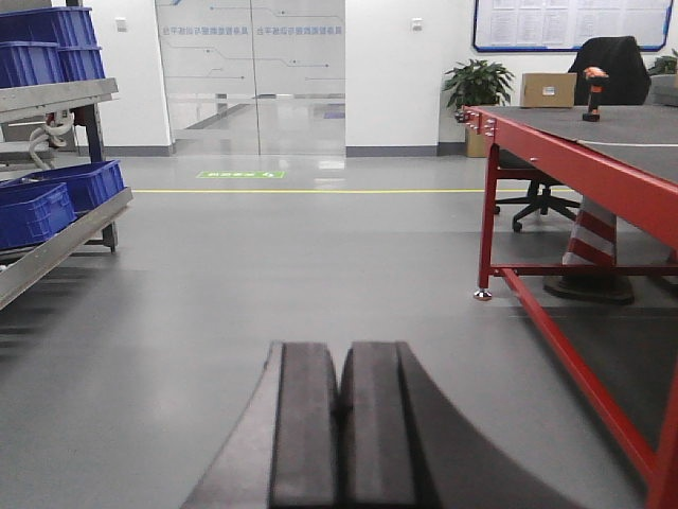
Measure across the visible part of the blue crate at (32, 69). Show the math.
True size ≈ 14.4 cm
Edges: (32, 42), (32, 84)
Size in the image = 84 - 42 = 42 px
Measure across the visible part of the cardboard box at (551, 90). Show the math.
True size ≈ 23.7 cm
Edges: (521, 90), (573, 90)
Size in the image = 573 - 521 = 52 px
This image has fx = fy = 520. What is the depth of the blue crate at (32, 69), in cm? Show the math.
Distance = focal length × true size / size in the image = 520 × 14.4 / 42 = 178.3 cm
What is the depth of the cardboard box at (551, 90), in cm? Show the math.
Distance = focal length × true size / size in the image = 520 × 23.7 / 52 = 237.0 cm
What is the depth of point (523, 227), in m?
3.201
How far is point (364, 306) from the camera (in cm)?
222.0
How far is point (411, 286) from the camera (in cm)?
241.2
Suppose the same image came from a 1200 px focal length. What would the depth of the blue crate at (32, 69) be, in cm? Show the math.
Distance = focal length × true size / size in the image = 1200 × 14.4 / 42 = 411.4 cm
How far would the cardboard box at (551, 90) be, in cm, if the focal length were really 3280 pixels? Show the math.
Distance = focal length × true size / size in the image = 3280 × 23.7 / 52 = 1494.9 cm
